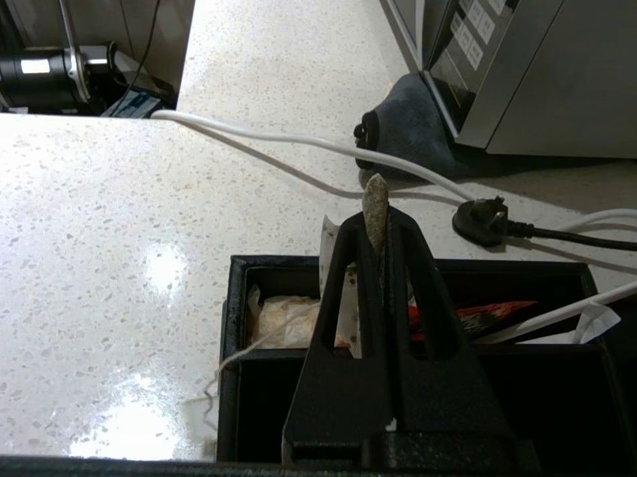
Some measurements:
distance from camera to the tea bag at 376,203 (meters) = 0.117
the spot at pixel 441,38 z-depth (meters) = 0.348
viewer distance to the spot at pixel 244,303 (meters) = 0.162
